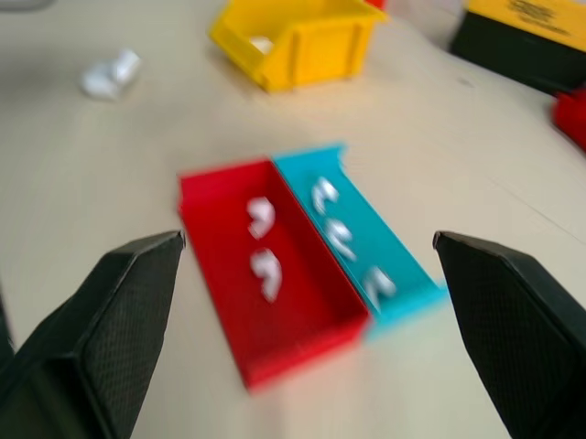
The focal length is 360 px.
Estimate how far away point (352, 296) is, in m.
0.216
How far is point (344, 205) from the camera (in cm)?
29.8
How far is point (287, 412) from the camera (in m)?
0.191
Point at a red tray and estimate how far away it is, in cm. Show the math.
Pixel: (318, 315)
Opposite edges: (209, 285), (320, 240)
Size in pixels = √((320 − 209)² + (285 − 240)²) = 120 px
True size ≈ 7.9 cm
Depth = focal length × true size / size in pixels = 360 × 7.9 / 120 = 23.7 cm
